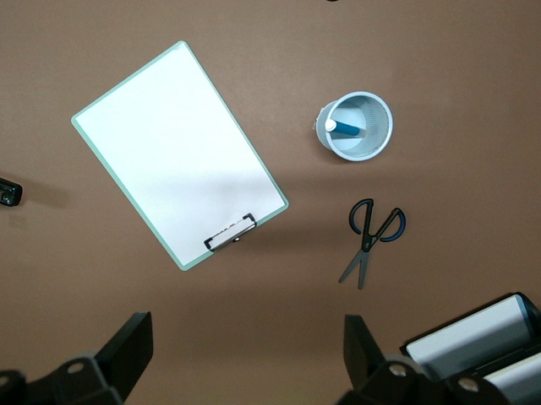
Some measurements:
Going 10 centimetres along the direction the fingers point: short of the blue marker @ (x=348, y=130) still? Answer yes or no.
Yes.

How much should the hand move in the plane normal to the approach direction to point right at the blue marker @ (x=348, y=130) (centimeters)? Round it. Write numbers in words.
Right: twelve centimetres, up: thirteen centimetres.

